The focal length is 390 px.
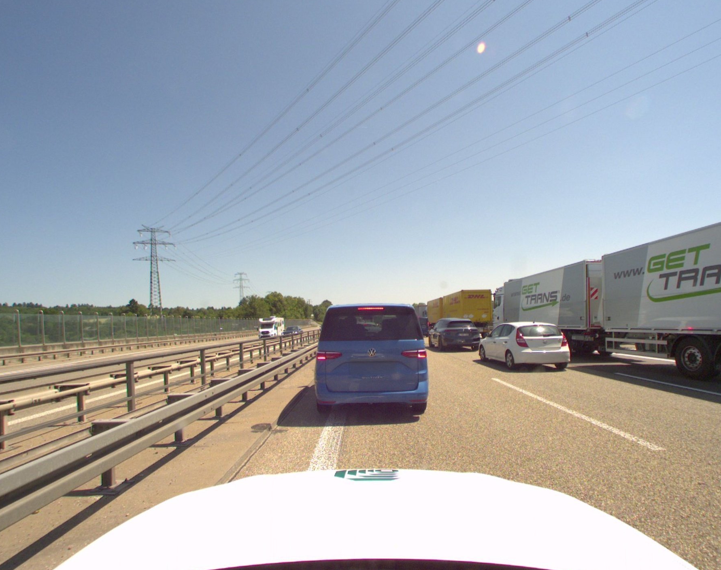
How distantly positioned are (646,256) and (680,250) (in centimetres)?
112

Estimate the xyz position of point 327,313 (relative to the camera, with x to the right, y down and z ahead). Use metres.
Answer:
(-0.53, 0.48, 6.37)

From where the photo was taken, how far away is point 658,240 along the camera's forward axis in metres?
10.8

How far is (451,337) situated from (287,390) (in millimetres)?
12557

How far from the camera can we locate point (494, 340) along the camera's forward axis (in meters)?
13.5

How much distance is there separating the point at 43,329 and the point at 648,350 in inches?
1441

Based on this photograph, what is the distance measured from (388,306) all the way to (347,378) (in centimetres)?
128

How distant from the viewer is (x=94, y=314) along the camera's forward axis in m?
35.0

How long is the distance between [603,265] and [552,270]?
3.92 metres

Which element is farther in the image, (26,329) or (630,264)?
(26,329)

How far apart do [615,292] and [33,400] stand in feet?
47.5

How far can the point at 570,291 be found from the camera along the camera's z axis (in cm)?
1508

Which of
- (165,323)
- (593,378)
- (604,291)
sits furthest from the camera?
(165,323)

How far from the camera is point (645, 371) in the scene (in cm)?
1093

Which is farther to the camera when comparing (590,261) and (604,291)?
(590,261)

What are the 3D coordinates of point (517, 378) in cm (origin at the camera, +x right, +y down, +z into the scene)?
(415, 245, 1016)

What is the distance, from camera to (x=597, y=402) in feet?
23.1

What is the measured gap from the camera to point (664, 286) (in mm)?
10369

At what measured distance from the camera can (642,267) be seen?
1132cm

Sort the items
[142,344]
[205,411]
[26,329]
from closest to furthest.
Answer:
[205,411], [26,329], [142,344]

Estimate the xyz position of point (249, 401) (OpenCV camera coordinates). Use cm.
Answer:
(-211, 221, 733)

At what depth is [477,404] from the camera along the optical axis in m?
6.94

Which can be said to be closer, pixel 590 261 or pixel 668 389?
pixel 668 389
